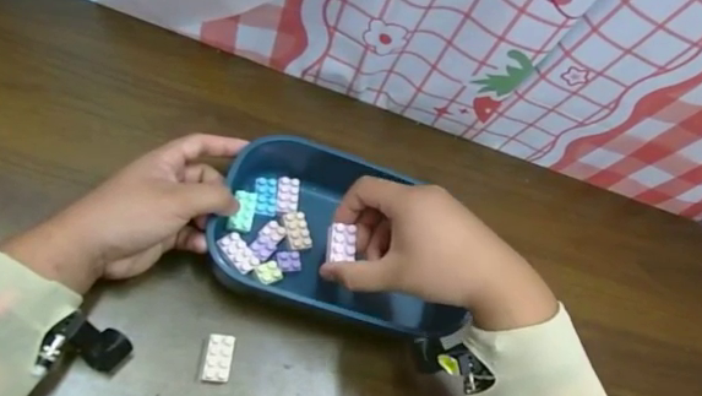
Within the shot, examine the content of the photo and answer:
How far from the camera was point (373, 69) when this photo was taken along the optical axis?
0.64 meters

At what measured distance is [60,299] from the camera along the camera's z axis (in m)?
0.41

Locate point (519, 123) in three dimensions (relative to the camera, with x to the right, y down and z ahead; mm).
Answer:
(194, -95, 670)

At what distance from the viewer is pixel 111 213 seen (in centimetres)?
42.5

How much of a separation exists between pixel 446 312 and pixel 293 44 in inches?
13.75

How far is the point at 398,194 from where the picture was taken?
45.0 centimetres

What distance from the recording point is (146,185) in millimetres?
439

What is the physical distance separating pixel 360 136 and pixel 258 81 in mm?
131

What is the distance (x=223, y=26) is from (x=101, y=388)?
0.40 meters

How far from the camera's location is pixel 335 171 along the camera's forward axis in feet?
1.96

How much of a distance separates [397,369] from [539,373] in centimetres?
16.9

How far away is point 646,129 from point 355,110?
32.6 centimetres

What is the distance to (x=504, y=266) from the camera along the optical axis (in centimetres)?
41.9

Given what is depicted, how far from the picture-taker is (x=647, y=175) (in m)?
0.71

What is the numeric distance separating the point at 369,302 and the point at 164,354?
7.37 inches

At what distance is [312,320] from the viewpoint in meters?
0.54

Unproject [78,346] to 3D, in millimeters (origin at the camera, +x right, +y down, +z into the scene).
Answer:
(-191, 116, 436)

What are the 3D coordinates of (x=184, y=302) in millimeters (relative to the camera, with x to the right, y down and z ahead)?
(-138, 96, 508)
